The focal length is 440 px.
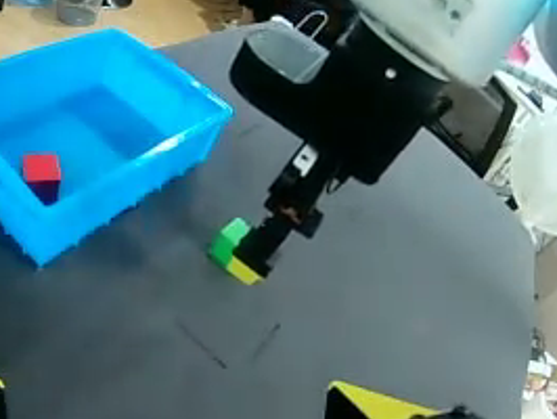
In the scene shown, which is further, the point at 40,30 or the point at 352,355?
the point at 40,30

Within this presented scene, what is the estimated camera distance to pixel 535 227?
128.1 cm

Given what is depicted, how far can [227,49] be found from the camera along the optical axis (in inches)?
26.05

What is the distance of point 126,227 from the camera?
0.353 metres

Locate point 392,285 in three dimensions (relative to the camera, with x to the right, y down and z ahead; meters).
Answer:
(0.129, 0.082, 0.474)

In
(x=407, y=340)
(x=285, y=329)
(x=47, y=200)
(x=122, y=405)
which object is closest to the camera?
(x=122, y=405)

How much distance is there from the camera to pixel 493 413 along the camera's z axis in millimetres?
432

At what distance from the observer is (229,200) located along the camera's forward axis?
0.434 meters

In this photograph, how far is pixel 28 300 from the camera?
268 millimetres

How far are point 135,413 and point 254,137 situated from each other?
0.356m

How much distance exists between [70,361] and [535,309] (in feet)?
2.255

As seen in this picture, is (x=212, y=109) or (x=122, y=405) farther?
(x=212, y=109)

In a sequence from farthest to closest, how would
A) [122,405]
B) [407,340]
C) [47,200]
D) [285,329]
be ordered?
[407,340] → [285,329] → [47,200] → [122,405]

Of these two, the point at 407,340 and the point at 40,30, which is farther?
the point at 40,30

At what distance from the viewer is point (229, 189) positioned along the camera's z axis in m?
0.445

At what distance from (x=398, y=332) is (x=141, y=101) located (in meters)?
0.362

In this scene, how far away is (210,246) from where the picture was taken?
38.5 centimetres

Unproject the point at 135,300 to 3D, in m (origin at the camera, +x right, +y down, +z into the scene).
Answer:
(-0.106, 0.069, 0.313)

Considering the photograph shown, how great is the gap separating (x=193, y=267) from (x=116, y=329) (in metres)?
0.092

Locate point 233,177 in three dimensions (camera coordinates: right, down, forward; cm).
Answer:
(-4.7, -3.4, 46.2)

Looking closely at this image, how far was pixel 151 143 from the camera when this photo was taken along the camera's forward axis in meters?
0.431

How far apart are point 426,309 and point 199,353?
0.930 ft

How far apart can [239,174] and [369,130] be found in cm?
25.0
